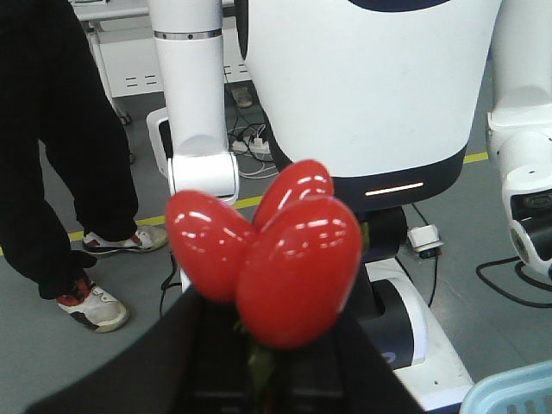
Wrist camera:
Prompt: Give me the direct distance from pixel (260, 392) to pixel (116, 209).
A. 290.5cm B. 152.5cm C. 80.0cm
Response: B

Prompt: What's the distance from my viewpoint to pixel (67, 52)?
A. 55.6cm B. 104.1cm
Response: B

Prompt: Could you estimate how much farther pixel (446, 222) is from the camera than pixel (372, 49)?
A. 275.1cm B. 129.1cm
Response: B

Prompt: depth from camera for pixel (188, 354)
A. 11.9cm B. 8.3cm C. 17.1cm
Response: B

